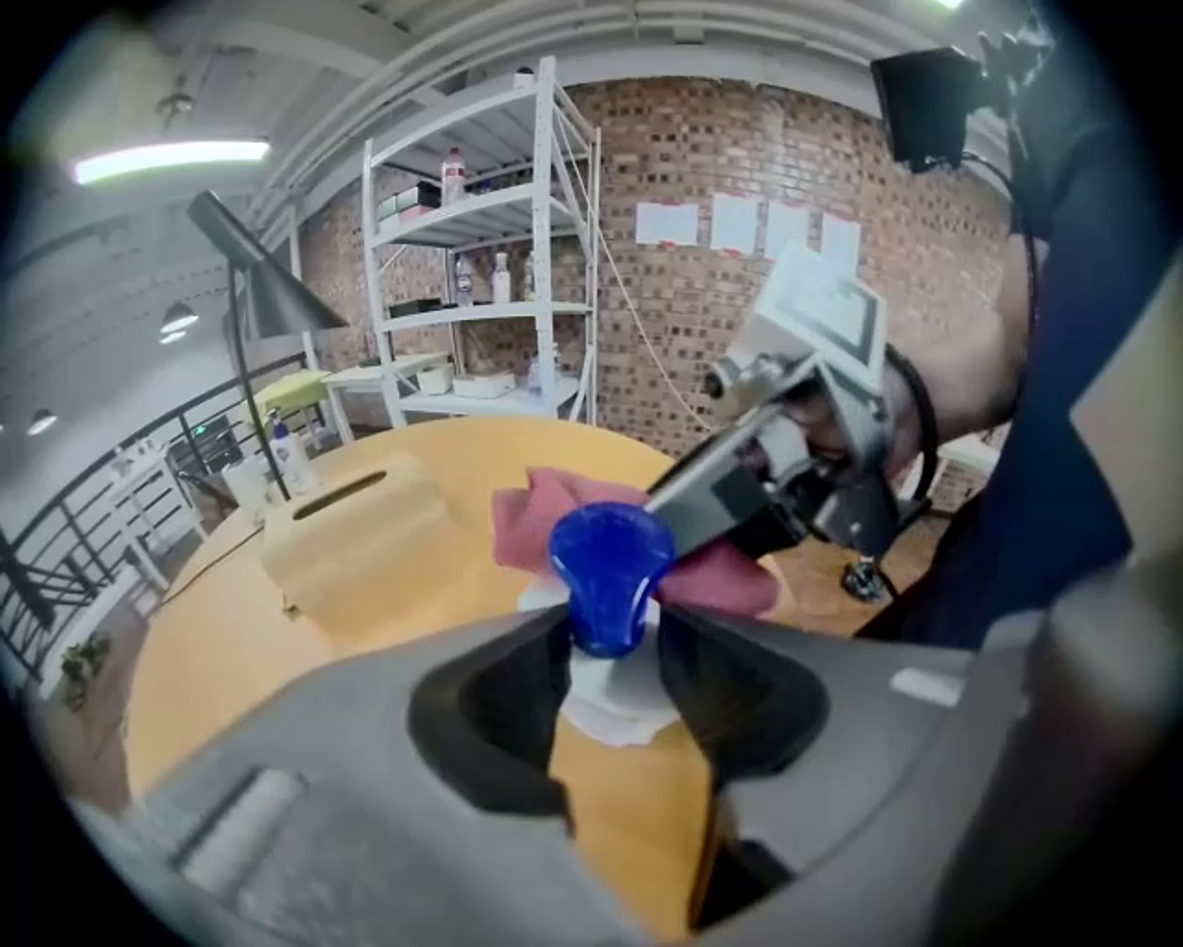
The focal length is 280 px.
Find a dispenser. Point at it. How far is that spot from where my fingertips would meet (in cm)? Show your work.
Where the fingertips would meet: at (623, 597), depth ~ 11.0 cm
Dispenser: at (609, 565), depth ~ 9.7 cm
Forward = object depth - fingertip depth = 9.7 - 11.0 = -1.3 cm
Right of the fingertips ~ -0.6 cm
Down from the fingertips ~ -1.9 cm
Total distance = sqrt(forward**2 + right**2 + down**2) = sqrt((-1.3)**2 + (-0.6)**2 + (-1.9)**2) = 2.4 cm
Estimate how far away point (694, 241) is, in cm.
106.3
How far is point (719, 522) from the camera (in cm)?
11.0
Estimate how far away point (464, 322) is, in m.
1.546
